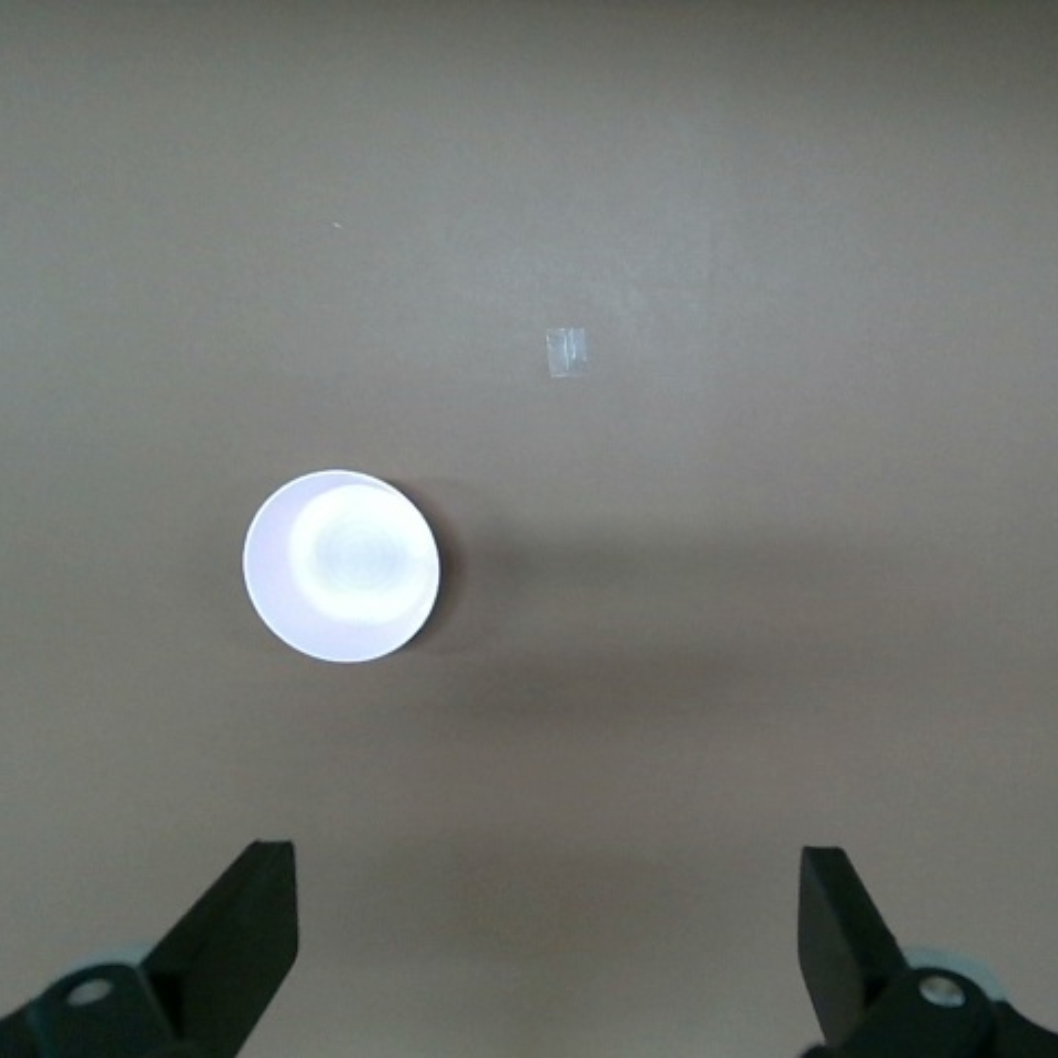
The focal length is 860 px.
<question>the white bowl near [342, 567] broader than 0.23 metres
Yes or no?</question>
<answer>No</answer>
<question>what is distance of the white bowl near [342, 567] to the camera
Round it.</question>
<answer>About 0.57 metres from the camera.</answer>
